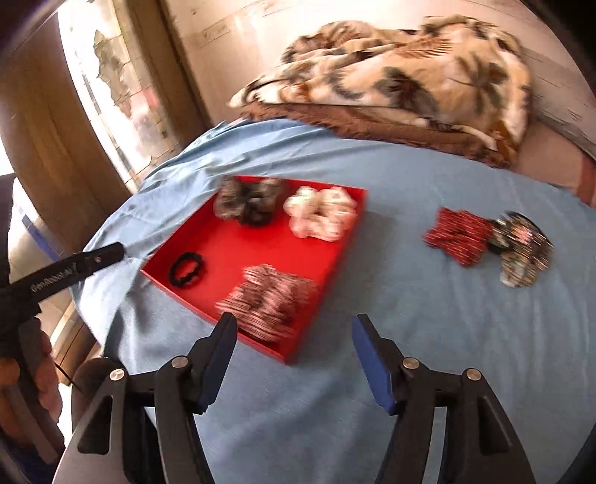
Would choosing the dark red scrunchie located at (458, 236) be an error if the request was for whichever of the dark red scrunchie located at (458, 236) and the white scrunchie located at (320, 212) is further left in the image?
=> Yes.
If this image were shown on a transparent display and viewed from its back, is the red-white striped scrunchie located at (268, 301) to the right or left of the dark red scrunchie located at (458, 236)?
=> Right.
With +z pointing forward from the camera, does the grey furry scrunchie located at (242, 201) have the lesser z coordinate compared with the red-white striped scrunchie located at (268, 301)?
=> No.
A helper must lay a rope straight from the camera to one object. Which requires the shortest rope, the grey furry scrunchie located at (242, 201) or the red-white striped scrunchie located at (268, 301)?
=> The red-white striped scrunchie.
